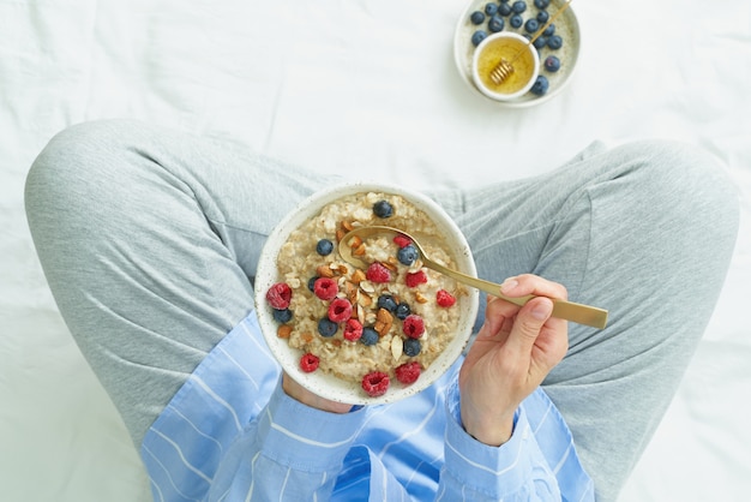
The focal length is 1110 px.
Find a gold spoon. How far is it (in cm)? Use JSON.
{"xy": [480, 284], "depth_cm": 78.6}
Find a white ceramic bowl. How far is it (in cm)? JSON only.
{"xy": [334, 382], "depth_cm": 81.7}
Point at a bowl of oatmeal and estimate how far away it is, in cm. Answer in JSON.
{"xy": [367, 300], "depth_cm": 80.0}
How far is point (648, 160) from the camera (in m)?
1.007
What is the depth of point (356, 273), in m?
0.799
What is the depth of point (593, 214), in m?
0.998
